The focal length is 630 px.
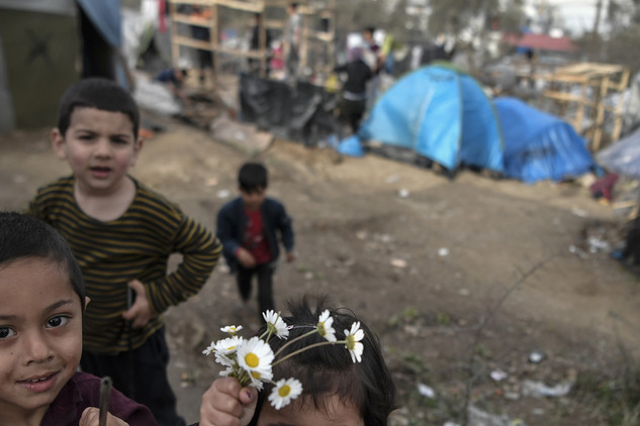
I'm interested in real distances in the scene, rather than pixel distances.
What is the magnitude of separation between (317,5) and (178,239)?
50.4ft

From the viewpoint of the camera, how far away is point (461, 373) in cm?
416

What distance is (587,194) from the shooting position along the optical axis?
9251 millimetres

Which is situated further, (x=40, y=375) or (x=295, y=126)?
(x=295, y=126)

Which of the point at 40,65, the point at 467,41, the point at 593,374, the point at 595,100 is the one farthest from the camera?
the point at 467,41

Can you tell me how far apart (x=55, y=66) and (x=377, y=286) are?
604cm

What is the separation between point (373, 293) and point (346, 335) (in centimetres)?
439

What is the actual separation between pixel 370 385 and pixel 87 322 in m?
1.34

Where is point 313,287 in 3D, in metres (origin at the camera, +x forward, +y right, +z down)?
(5.49, -0.06, 0.65)

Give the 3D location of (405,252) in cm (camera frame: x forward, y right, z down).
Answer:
(656, 88, 42)

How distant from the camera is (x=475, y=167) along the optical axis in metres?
9.81

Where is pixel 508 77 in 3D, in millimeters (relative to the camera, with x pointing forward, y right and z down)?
(13232, 3791, -2728)

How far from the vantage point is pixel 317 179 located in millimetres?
8790

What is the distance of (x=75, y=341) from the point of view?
3.77ft

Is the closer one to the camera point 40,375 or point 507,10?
point 40,375

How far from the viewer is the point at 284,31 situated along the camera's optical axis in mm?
14702

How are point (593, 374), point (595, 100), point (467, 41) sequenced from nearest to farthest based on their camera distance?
point (593, 374), point (595, 100), point (467, 41)

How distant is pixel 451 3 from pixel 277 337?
22.3 m

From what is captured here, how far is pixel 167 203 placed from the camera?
221cm

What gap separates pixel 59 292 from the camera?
3.69ft

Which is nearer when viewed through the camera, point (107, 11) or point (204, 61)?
point (107, 11)

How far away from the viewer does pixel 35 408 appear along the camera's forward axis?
46.0 inches

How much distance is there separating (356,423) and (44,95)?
903 centimetres
